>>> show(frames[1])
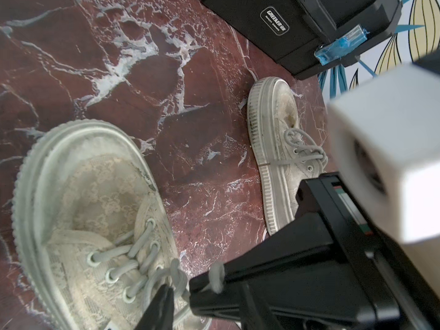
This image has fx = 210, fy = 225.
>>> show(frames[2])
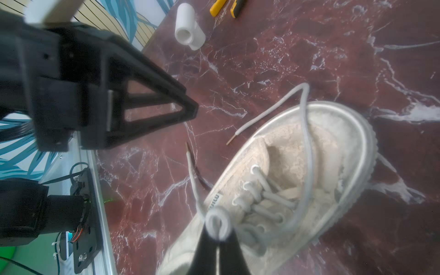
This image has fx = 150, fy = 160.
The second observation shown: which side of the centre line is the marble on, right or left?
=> right
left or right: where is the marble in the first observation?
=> left
